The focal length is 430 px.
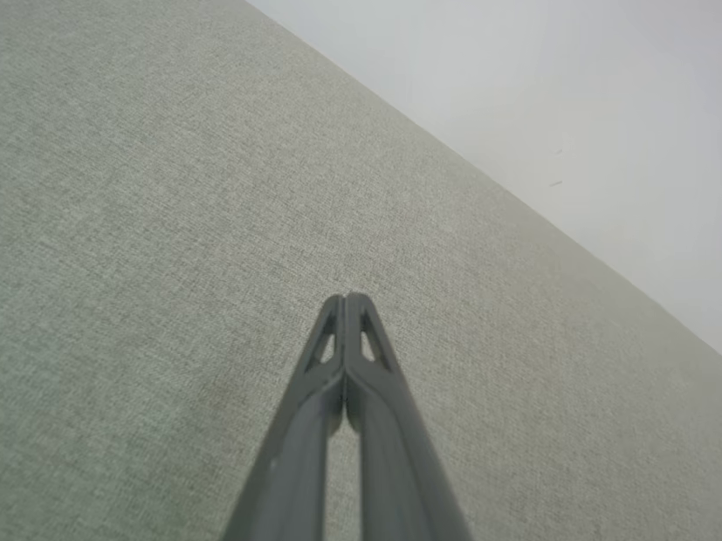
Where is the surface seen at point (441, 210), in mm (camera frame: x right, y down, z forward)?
(58, -42, 310)

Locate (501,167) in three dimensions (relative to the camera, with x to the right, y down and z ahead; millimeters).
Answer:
(204, -149, 635)

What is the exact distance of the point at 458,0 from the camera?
53.1 centimetres

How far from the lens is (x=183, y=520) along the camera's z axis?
0.12 meters

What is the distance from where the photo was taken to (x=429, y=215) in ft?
0.97

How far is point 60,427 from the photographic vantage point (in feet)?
0.39

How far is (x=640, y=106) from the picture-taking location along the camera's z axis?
560 millimetres

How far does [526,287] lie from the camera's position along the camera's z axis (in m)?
0.31

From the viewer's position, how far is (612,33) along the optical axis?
0.52 m

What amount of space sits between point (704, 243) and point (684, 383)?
37.1 cm

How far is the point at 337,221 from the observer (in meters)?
0.23

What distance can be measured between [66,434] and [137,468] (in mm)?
23

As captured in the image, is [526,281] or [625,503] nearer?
[625,503]

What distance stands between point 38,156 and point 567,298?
0.35 metres

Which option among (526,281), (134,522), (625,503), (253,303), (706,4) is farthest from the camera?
(706,4)

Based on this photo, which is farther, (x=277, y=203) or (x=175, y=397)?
(x=277, y=203)

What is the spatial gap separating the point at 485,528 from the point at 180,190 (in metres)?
0.20

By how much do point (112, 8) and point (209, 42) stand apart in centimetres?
6.0

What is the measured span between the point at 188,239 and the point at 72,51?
130 mm

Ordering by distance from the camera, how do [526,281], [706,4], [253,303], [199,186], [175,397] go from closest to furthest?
1. [175,397]
2. [253,303]
3. [199,186]
4. [526,281]
5. [706,4]

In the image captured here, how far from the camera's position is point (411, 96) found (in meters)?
0.60

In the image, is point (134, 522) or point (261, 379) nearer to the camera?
point (134, 522)

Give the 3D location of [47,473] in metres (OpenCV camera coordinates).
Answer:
(-0.089, 0.057, 0.111)
